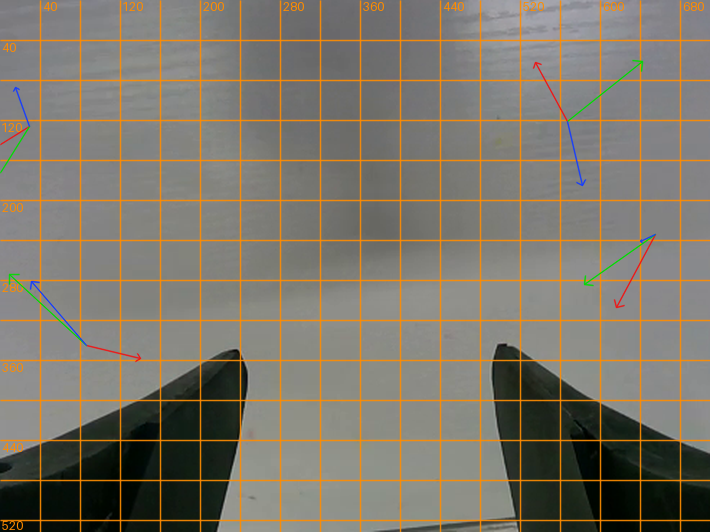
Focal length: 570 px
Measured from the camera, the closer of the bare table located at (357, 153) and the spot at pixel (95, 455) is the spot at pixel (95, 455).
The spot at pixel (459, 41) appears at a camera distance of 153 millimeters.
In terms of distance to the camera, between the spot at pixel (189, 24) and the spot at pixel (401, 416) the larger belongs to the spot at pixel (401, 416).
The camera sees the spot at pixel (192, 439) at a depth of 109 millimeters.
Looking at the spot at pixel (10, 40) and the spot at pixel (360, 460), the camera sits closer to the spot at pixel (10, 40).
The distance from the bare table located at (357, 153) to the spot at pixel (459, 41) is 44 millimeters.
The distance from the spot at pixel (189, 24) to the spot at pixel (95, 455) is 111 millimeters.
